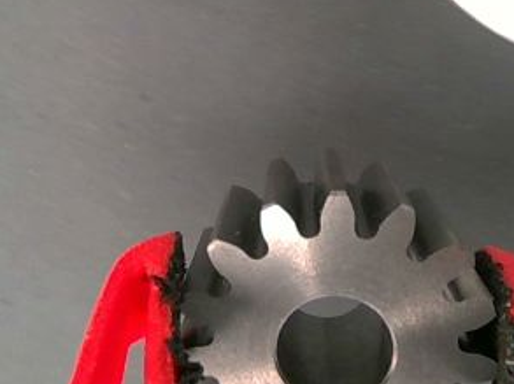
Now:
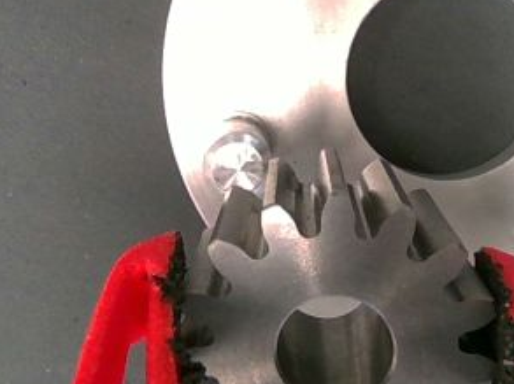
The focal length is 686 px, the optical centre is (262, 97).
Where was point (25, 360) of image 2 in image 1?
[211, 79]
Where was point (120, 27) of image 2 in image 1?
out of view
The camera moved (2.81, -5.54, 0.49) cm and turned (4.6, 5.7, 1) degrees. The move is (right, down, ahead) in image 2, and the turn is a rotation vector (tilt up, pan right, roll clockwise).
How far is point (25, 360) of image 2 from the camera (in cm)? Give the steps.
In image 1: (211, 79)
Lens distortion: small
With the camera's turn undone = (211, 79) rotated by (-4.6, -5.7, -1) degrees = (142, 136)
Parallax in y = 136 - 360 = -224 px
Pixels from centre = 136 - 97 = 39 px
Depth = (focal length * move down - pixels from centre * move ahead) / parallax = (686 * (-5.54) - 39 * 0.49) / (-224) = (-3800.44 - 19.11) / (-224) = -3819.55 / (-224) = 17.1 cm
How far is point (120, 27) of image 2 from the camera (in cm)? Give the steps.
In image 1: out of view, so can't triangulate
Depth by eye ~ 16.0 cm
